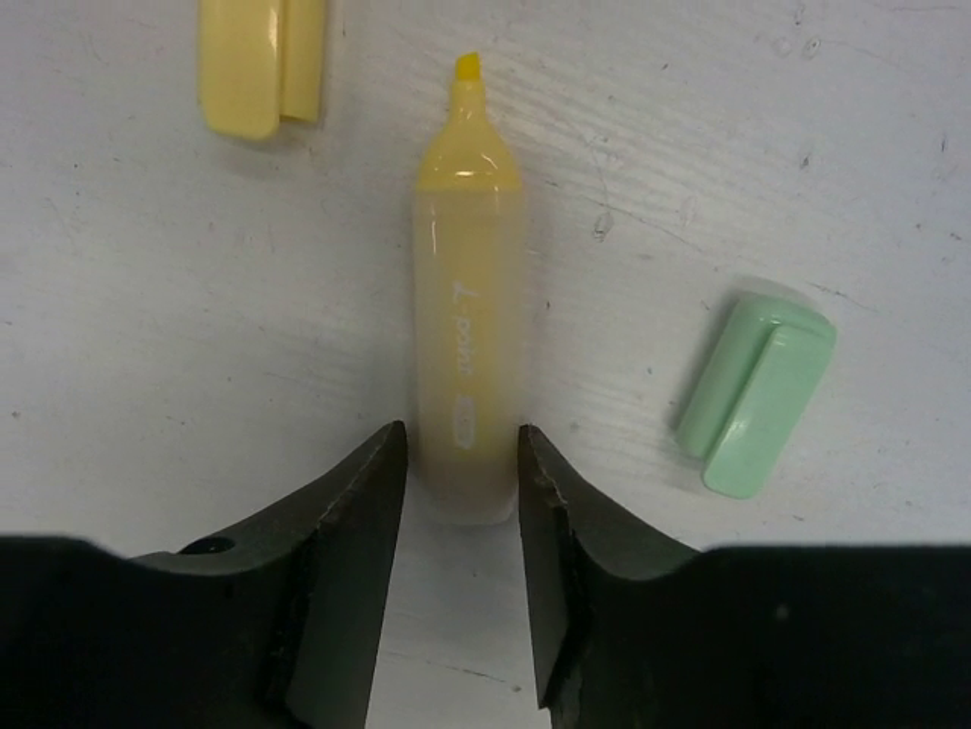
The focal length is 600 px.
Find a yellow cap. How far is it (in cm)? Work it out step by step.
Pixel: (261, 46)
Edges: (199, 69), (320, 69)
Size in pixels = 320 - 199 = 121 px
Real size ~ 2.2 cm
Distance = focal length * real size / size in pixels = 600 * 2.2 / 121 = 10.9 cm
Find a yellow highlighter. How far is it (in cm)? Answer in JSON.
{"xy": [471, 216], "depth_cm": 12.1}
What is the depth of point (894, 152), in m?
0.131
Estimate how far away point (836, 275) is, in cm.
13.9
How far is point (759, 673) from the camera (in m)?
0.030
